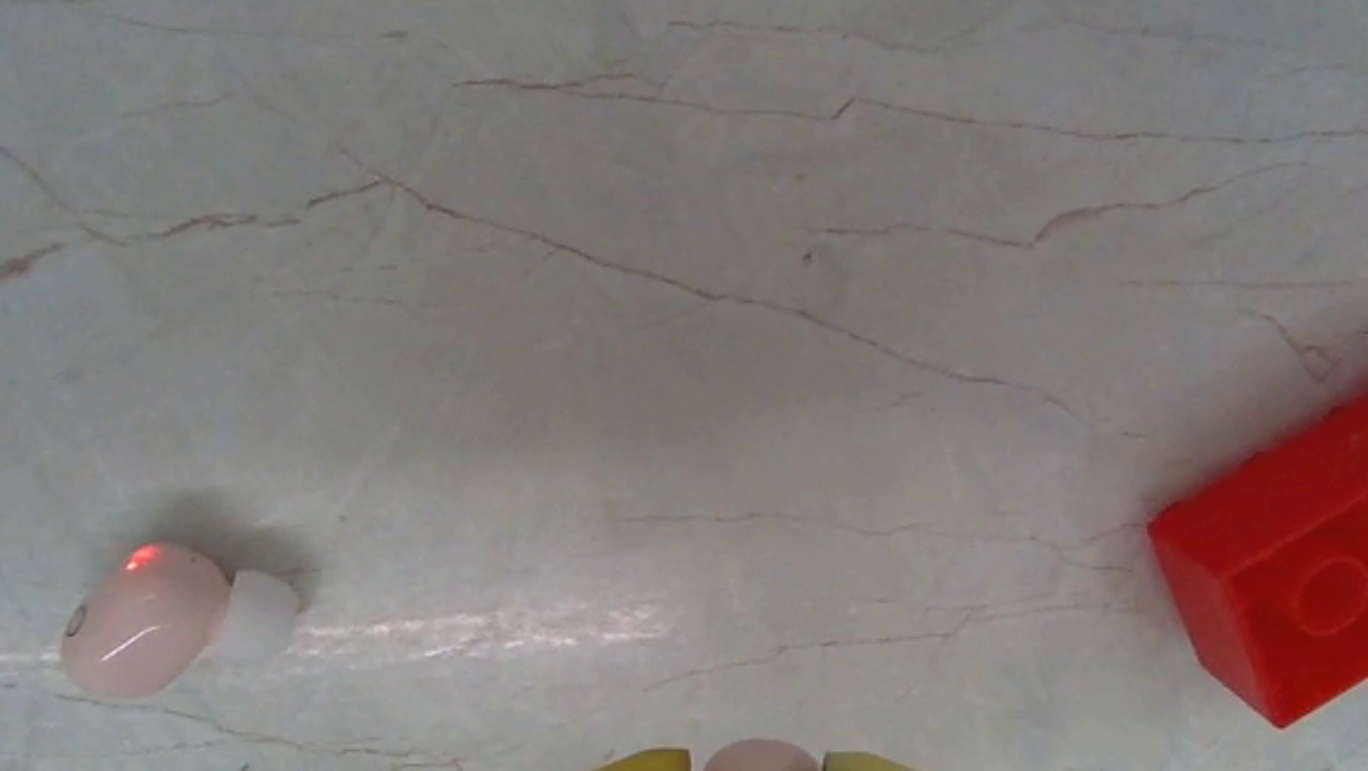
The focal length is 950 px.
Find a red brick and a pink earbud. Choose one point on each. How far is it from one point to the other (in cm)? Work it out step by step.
Red brick: pixel (1354, 522), depth ≈ 13.4 cm
Pink earbud: pixel (142, 618), depth ≈ 11.8 cm
Offset in the image plane ≈ 16.4 cm
Depth offset = 13.4 - 11.8 = 1.6 cm
Distance = sqrt(offset in the image plane^2 + depth offset^2) = sqrt(16.4^2 + 1.6^2) = 16.5 cm
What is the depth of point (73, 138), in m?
0.112
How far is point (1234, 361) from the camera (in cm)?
15.0
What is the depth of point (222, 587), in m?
0.125
